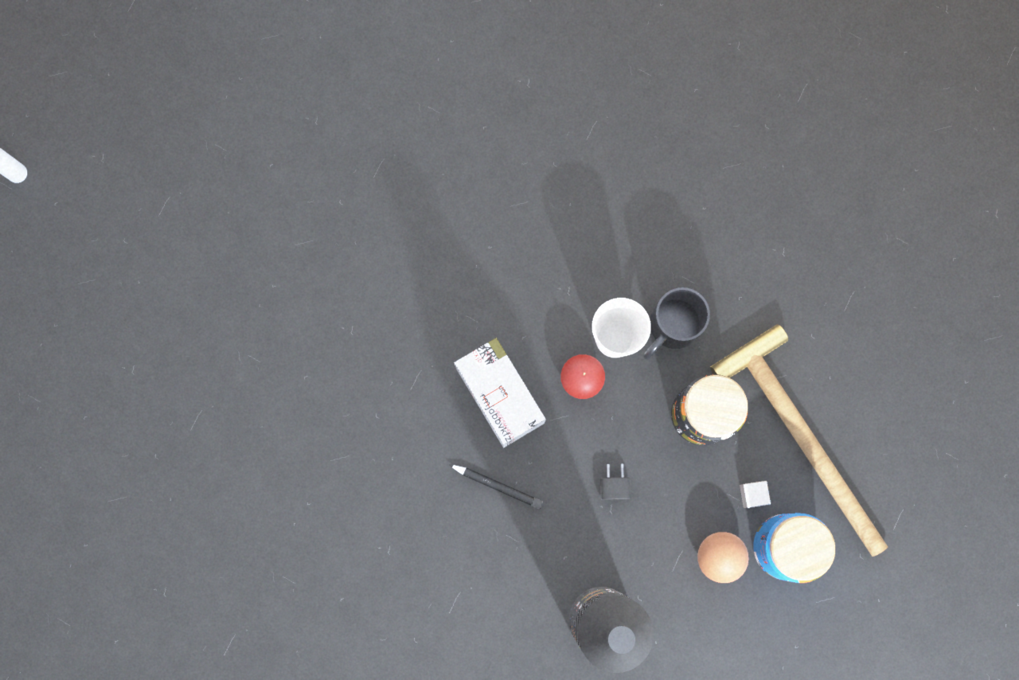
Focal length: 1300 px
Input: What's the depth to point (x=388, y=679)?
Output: 1.73 metres
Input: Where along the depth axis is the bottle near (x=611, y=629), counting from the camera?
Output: 1.45 metres
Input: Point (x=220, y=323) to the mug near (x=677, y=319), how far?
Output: 0.63 metres
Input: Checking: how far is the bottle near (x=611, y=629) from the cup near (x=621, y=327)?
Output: 0.49 metres
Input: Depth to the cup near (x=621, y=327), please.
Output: 1.80 metres
